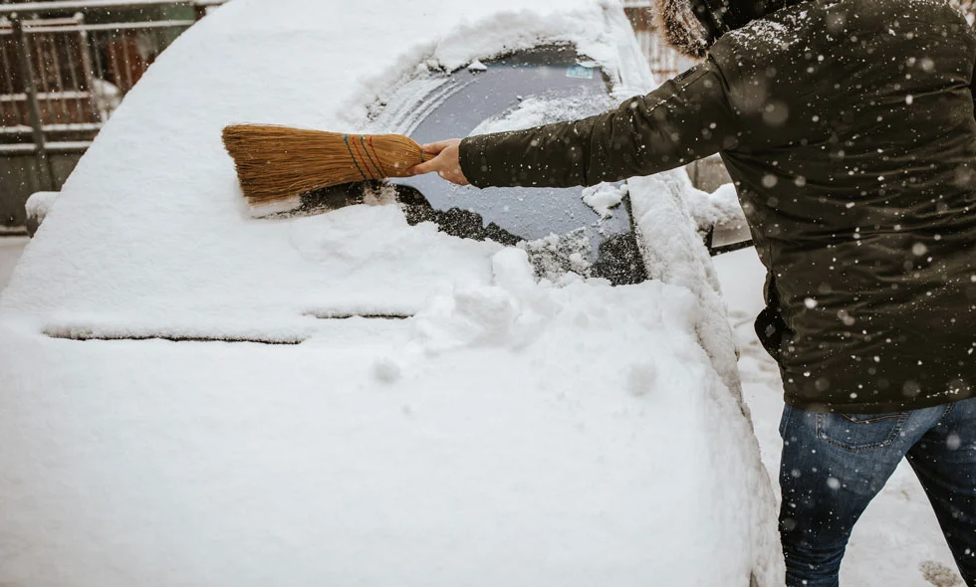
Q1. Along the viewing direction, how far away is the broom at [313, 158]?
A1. 1.73m

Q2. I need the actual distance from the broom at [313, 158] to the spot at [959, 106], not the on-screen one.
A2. 1.15m

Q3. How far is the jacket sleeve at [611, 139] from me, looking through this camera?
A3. 1.46m

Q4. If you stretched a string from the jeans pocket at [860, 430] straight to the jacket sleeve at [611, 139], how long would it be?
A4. 0.62m

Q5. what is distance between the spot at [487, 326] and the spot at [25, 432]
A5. 0.74m

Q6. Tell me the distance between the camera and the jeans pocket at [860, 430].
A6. 1.40m

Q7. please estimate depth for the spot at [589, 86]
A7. 1.97m

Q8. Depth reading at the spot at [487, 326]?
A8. 1.45m

